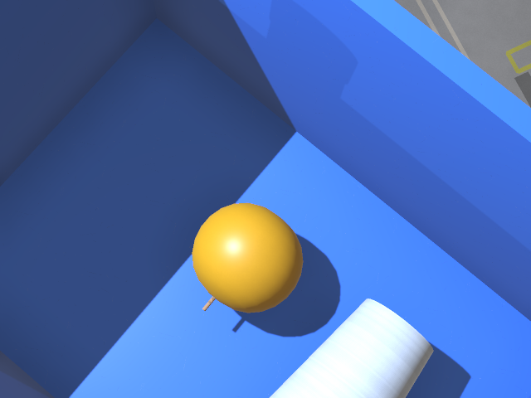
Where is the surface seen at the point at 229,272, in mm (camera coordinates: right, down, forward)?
(-21, 43, 492)

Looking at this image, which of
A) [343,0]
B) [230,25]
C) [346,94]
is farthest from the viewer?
[230,25]

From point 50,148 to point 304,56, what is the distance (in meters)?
0.203

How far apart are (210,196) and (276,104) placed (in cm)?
7.6

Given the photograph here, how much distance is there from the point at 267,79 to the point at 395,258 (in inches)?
5.81

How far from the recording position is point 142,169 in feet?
1.857

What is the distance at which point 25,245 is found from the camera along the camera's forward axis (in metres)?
0.552

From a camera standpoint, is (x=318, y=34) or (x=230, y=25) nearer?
(x=318, y=34)

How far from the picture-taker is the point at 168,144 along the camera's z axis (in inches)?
22.45

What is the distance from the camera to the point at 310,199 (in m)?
0.569

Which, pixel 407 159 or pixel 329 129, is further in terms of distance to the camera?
pixel 329 129

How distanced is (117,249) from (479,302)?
0.795 ft

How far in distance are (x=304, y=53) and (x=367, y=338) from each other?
16.9 cm

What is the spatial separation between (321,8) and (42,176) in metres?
0.253

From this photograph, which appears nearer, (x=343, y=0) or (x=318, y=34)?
(x=343, y=0)

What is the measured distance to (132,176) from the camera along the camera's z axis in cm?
56.5

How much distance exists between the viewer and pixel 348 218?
568 mm

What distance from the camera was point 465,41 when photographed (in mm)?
601

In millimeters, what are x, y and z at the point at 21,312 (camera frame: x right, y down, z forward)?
(-157, 73, 543)

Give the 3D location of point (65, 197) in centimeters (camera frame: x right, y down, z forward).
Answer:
(-13.2, -0.1, 55.9)

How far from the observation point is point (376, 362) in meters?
0.486

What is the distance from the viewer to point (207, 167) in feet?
1.867

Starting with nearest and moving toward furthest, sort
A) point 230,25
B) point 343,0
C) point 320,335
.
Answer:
point 343,0 < point 230,25 < point 320,335
